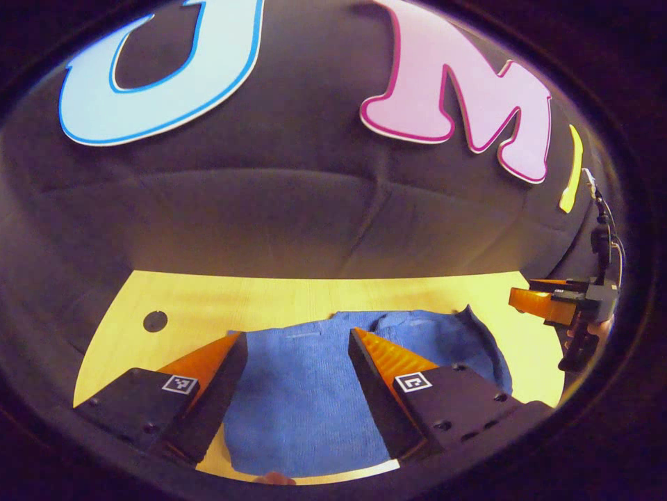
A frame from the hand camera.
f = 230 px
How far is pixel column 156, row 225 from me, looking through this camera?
Roughly 25.9 centimetres.

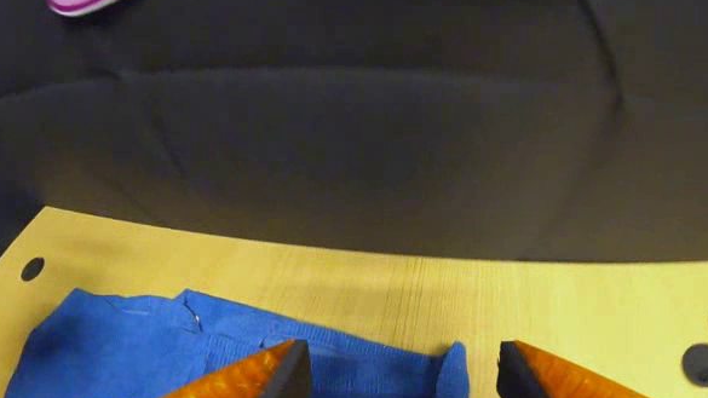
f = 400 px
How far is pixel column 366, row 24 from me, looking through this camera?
Roughly 18.3 centimetres.

